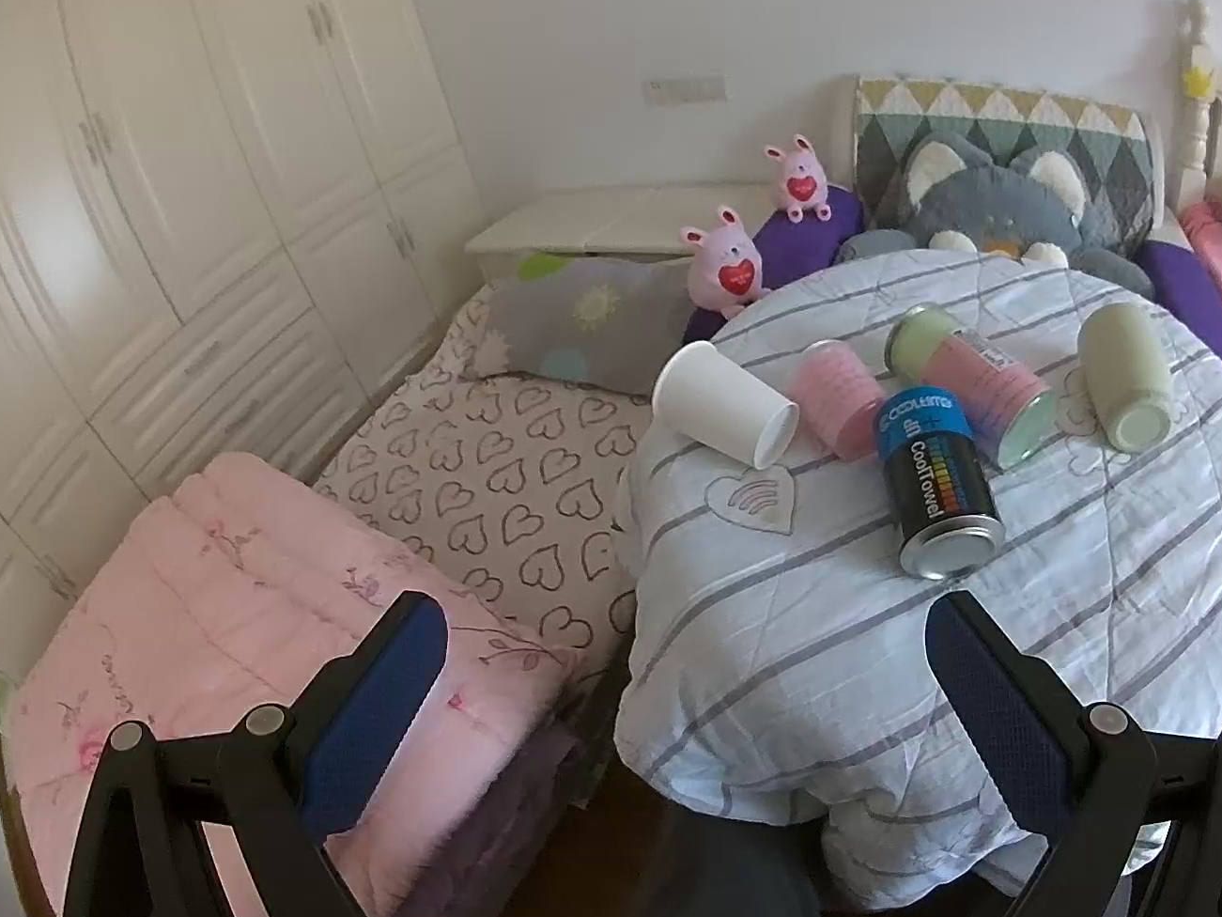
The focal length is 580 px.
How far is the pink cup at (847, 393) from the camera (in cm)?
40.9
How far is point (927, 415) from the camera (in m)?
0.337
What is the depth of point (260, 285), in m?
1.322
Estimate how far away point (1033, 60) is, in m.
0.909
